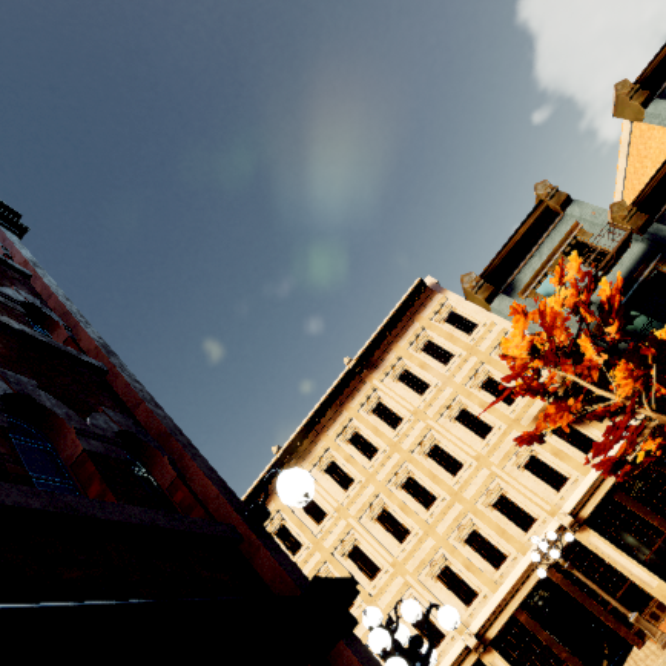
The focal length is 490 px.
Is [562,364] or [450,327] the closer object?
[562,364]

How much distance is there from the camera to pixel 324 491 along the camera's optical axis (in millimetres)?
20024

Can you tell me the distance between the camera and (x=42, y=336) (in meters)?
4.51

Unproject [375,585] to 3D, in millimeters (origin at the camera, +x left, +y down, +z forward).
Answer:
(-1568, 9429, 17835)

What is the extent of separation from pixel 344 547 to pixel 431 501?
3.88 metres

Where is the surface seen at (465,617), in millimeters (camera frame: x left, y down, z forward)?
(-4477, 9648, 16268)

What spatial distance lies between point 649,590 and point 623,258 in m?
11.4

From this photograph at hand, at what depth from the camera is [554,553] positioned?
43.0ft

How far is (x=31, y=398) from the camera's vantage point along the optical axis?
11.0 ft

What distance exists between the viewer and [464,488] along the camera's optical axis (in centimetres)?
1800

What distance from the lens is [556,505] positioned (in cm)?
1678

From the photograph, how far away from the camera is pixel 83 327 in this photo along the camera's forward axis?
5623mm

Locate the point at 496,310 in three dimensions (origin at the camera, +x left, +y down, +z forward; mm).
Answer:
(-6539, -825, 20136)

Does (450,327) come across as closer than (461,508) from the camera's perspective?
No

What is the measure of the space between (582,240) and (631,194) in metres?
8.11

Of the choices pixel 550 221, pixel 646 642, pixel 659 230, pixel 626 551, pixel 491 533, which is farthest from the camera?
pixel 550 221

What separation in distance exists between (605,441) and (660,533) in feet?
14.6

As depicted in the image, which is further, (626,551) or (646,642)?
(626,551)

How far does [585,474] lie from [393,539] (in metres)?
7.08

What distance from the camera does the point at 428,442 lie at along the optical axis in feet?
63.4

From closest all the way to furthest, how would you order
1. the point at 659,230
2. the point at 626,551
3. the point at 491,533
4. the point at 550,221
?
1. the point at 626,551
2. the point at 491,533
3. the point at 659,230
4. the point at 550,221

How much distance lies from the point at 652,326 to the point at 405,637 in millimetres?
16402

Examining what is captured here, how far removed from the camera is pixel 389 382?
21216mm
